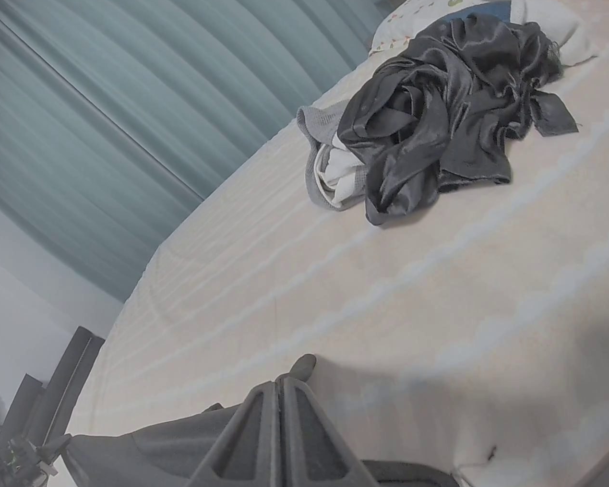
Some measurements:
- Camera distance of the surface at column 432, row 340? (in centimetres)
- Around 15.3cm.
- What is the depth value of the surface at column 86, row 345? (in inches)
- Around 64.6in.
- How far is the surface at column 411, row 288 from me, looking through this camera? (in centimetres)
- Around 18.9cm.
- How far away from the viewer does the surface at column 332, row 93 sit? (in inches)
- Around 32.2in.
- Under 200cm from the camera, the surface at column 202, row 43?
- Yes.
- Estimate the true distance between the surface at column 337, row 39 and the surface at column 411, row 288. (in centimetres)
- Around 147.8cm.
